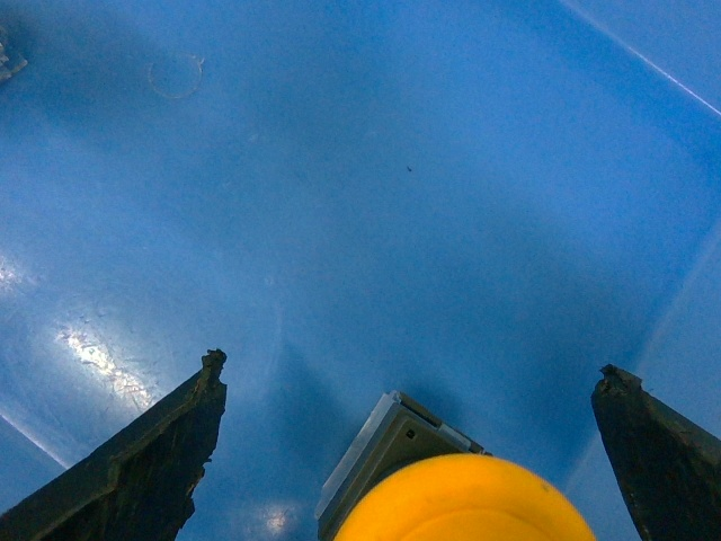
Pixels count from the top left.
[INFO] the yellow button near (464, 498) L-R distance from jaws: right by 6 mm
